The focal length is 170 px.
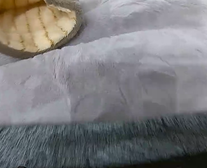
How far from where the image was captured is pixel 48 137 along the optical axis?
0.129m

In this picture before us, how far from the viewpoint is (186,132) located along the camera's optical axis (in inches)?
5.19

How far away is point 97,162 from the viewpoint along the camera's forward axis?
0.393 ft

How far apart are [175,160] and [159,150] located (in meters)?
0.017

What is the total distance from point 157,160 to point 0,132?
0.446 feet

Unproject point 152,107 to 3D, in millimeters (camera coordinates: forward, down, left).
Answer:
(142, 19, -41)

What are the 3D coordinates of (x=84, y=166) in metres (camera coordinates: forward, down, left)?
(0.118, 0.061, 0.014)

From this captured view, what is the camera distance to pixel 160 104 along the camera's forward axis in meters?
0.144

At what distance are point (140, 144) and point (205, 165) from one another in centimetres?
6.2

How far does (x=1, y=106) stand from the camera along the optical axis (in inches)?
5.64

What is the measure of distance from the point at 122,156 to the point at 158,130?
0.120 ft

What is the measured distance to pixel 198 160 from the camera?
0.118 metres

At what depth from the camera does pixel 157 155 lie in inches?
4.80

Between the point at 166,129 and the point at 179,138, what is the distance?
0.014 metres

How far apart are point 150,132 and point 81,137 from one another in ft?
0.182

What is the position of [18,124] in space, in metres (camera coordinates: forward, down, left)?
(0.135, 0.033, 0.074)

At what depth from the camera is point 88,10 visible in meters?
0.214

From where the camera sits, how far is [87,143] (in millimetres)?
127
